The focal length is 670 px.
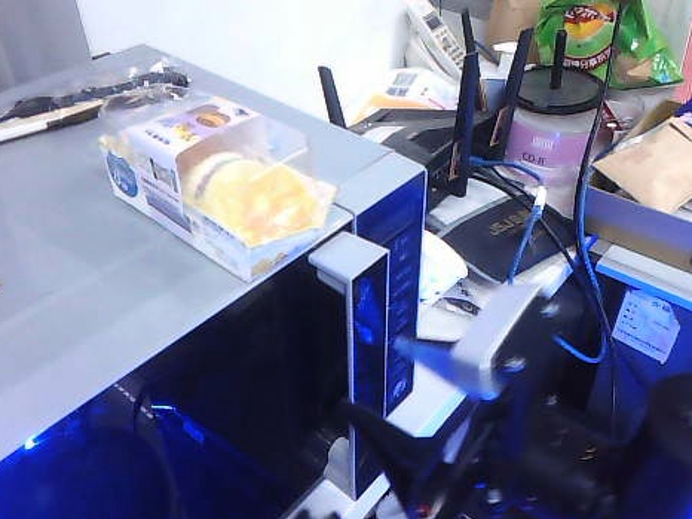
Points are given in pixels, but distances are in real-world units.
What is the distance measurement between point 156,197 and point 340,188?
0.382ft

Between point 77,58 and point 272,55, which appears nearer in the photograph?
point 77,58

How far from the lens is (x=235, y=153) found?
0.381 m

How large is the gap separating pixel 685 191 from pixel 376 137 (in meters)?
0.386

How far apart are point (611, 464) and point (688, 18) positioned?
78.9cm

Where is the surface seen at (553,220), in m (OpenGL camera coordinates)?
(0.254, 0.047, -0.814)

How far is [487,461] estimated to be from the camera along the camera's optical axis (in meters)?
0.375

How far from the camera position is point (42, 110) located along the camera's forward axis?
50.1 centimetres

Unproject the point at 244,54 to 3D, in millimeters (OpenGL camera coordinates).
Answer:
(-129, 262, -868)

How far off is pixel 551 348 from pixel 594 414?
0.638m

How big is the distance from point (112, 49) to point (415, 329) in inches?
17.44

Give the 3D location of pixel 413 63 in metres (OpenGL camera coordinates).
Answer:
(0.114, 0.331, -1.130)

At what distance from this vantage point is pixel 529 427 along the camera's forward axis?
1.207ft

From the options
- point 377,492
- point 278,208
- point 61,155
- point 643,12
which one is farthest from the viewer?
point 643,12

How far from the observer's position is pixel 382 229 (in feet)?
1.488

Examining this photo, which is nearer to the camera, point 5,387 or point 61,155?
point 5,387

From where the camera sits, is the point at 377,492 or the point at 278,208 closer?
the point at 278,208

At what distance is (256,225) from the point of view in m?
0.363

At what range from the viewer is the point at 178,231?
398 mm

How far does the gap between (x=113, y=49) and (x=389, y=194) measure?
432mm

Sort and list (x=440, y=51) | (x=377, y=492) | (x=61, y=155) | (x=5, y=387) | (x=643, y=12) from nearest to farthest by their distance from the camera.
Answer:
1. (x=5, y=387)
2. (x=61, y=155)
3. (x=377, y=492)
4. (x=643, y=12)
5. (x=440, y=51)

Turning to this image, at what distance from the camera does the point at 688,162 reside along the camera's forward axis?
2.661 feet

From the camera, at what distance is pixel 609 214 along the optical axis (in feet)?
2.616
